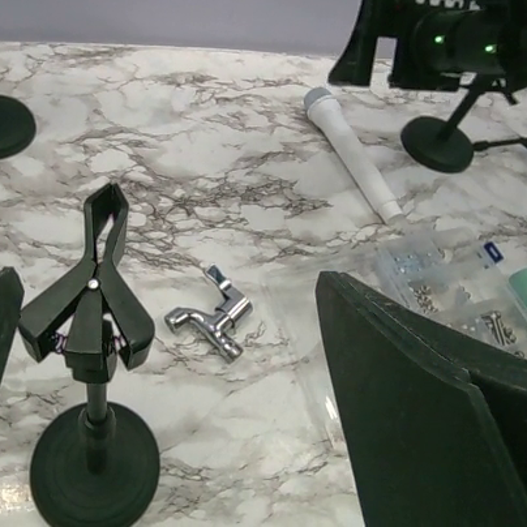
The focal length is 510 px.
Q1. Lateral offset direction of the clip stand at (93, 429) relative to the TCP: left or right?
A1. left

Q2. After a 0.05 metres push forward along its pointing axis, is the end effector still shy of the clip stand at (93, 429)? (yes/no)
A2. No.

